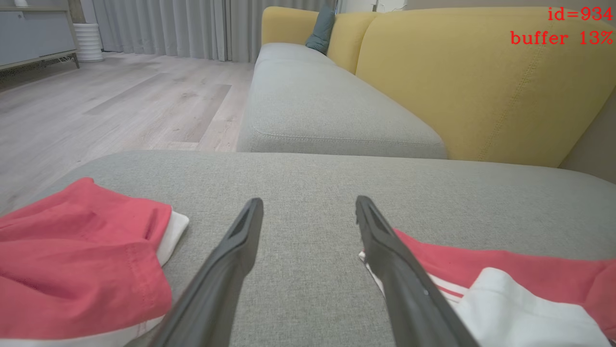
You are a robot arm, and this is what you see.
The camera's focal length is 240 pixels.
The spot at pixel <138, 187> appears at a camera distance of 0.276 m.
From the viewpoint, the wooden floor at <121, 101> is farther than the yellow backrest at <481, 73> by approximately 0.923 m.
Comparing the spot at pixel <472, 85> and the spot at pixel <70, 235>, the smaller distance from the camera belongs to the spot at pixel <70, 235>.
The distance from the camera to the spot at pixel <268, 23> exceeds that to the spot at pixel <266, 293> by 2.187 m.
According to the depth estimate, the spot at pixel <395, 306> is 0.069 m from the camera.
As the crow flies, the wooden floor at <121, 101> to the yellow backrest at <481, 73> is 1.934 m.
